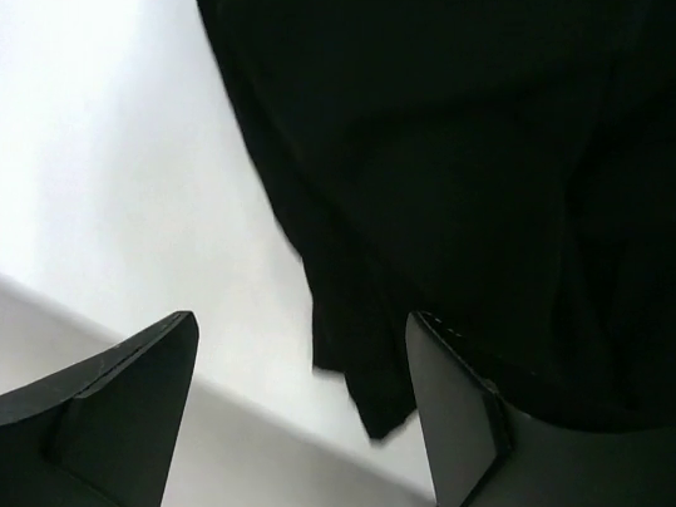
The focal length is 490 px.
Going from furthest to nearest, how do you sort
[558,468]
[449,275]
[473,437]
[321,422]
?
1. [321,422]
2. [449,275]
3. [473,437]
4. [558,468]

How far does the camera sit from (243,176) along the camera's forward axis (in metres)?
0.282

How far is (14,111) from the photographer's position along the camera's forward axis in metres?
0.303

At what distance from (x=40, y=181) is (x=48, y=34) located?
0.343 ft

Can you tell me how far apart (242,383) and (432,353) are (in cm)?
29.8

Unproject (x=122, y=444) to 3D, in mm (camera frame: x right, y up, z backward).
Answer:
(-42, -37, -91)

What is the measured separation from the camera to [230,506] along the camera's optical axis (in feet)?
1.254

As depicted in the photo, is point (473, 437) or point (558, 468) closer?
point (558, 468)

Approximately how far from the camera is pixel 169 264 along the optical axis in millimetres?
336

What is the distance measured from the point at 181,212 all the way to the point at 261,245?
5.6 centimetres

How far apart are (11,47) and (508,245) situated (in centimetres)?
29.8

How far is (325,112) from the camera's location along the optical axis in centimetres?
22.3

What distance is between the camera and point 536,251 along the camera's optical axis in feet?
0.746

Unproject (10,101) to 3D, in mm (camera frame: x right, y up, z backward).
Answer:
(-207, 96, -299)

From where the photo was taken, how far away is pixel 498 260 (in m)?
0.232

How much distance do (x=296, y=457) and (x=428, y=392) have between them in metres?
0.357

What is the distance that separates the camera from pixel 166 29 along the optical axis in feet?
0.813

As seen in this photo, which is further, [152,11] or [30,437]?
[152,11]

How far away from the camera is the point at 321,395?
36.6 cm

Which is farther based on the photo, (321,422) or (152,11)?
(321,422)

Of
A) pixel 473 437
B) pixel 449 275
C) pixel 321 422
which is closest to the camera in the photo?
pixel 473 437

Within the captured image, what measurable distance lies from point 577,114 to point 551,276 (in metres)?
0.071

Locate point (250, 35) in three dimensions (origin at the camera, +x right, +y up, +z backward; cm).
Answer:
(-3.9, 9.7, -21.9)
